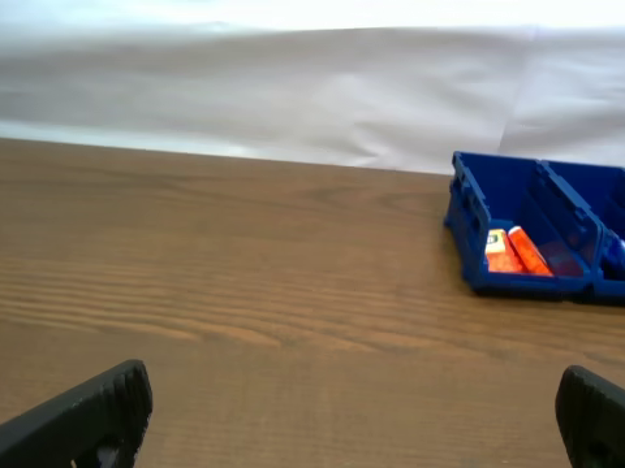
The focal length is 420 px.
**Find the depth of the spot at x=621, y=407. Report lengths in centimetres. Answer in JSON.**
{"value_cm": 6.8}

**in the picture how much farther away the spot at x=602, y=176 is than the spot at x=505, y=384
Report lengths in centimetres. Answer in JSON.**
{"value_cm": 15.8}

**Find the distance between the spot at x=613, y=372 and the camera. Report lengths in centimetres. Answer in JSON.**
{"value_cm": 30.6}

